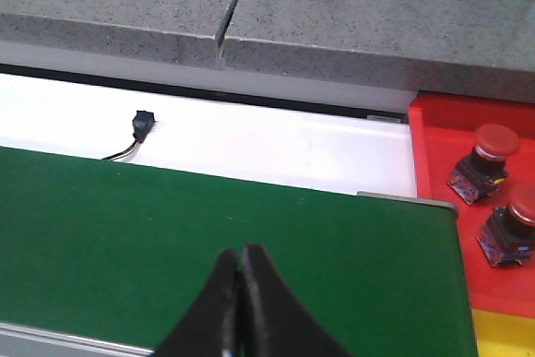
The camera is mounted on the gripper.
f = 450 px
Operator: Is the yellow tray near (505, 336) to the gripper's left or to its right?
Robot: right
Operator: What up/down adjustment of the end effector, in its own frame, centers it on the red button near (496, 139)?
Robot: 5.6 centimetres down
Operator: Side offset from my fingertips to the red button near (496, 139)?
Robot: 22.5 centimetres right
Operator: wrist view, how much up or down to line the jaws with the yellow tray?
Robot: 18.1 centimetres down
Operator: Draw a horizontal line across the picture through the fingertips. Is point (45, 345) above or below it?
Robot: below
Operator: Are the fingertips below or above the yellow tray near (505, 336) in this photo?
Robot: above
